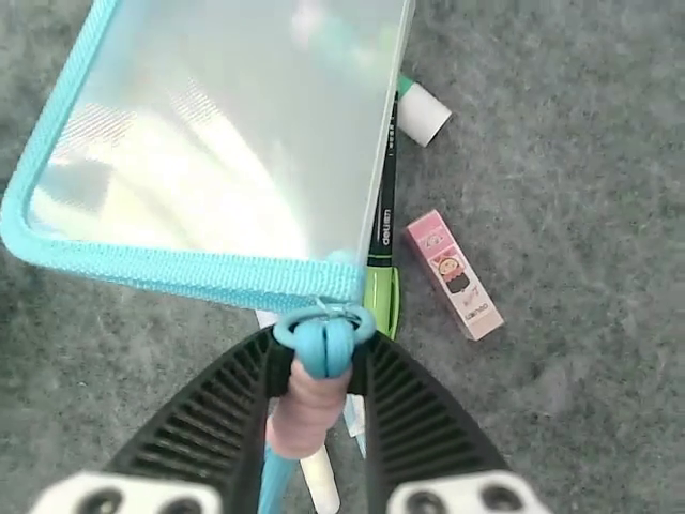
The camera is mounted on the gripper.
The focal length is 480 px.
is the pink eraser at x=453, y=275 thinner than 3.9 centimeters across yes
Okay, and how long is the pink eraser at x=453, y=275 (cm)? I'd put the pink eraser at x=453, y=275 at 5.8 centimeters.
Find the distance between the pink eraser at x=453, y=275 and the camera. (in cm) It's roughly 21.2 centimeters from the lens.
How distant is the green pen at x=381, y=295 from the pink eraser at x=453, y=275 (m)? 0.033 meters or so.
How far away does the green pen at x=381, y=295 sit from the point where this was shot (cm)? Depth: 21.2 centimeters.
